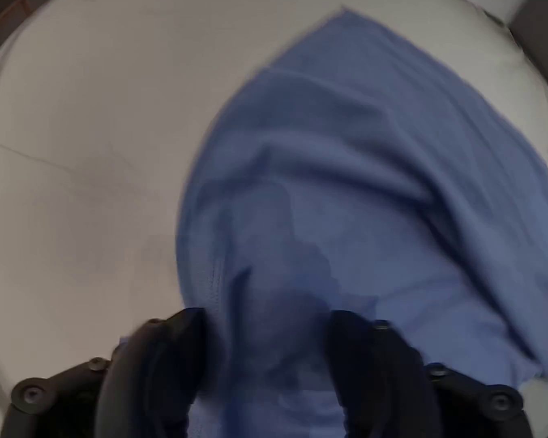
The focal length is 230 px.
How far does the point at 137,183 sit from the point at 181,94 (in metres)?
0.07

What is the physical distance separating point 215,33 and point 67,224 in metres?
0.19

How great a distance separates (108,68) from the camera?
5.54 inches

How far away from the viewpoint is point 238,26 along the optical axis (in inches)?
6.21

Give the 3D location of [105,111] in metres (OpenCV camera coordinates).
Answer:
(-0.126, -0.079, 0.130)

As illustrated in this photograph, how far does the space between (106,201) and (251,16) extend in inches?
8.10

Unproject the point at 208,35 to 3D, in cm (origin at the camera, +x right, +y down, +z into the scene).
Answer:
(-5.6, -16.0, 15.3)

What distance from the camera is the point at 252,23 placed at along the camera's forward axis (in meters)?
0.16

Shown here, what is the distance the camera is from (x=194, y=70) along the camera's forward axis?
14.1cm

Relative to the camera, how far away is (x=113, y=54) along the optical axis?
145 mm

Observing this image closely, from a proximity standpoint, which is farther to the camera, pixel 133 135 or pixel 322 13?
pixel 322 13

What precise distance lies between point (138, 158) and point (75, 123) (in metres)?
0.08

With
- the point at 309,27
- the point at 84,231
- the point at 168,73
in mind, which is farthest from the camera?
the point at 309,27

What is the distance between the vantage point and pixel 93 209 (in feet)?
0.38

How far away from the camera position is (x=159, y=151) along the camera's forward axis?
0.410 feet

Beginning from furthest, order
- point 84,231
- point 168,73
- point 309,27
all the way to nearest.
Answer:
point 309,27
point 168,73
point 84,231

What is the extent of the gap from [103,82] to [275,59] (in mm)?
148

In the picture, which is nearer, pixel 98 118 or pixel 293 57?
pixel 98 118

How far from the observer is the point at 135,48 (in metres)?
0.15

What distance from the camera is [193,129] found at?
5.11 inches

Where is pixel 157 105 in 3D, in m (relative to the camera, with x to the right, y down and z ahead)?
(-0.080, -0.078, 0.133)

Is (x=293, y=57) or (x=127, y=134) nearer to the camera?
(x=127, y=134)
